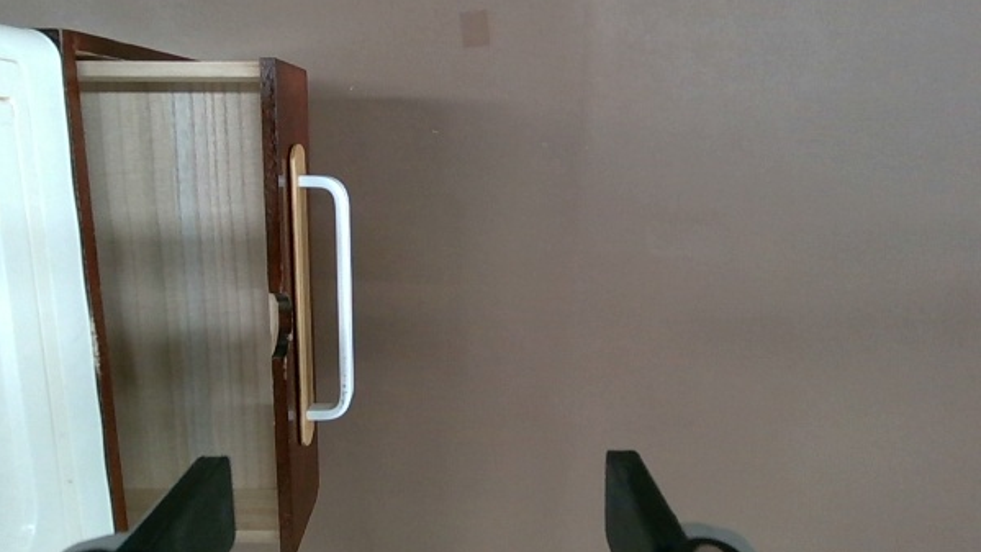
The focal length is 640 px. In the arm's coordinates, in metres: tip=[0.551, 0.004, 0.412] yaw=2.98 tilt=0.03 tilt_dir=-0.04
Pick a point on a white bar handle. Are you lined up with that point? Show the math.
White bar handle: at (310, 180)
Where the gripper would land: (458, 210)
Offset right in the picture: about -0.091 m
Offset up in the picture: about 0.043 m
Picture right, in the arm's axes = (cos(yaw), sin(yaw)) = (cos(2.98), sin(2.98)) = (-0.987, 0.161)
Picture up, in the arm's axes = (-sin(yaw), cos(yaw)) = (-0.161, -0.987)
Move = offset right * picture right + offset up * picture up = -0.091 * (-0.987, 0.161) + 0.043 * (-0.161, -0.987) = (0.083, -0.057) m
Target = tip + move = (0.551, 0.004) + (0.083, -0.057) = (0.634, -0.053) m
Distance to move = sqrt(0.083^2 + (-0.057)^2) = 0.101 m
Lined up (within 0.02 m)? 0.101 >= 0.02, so no
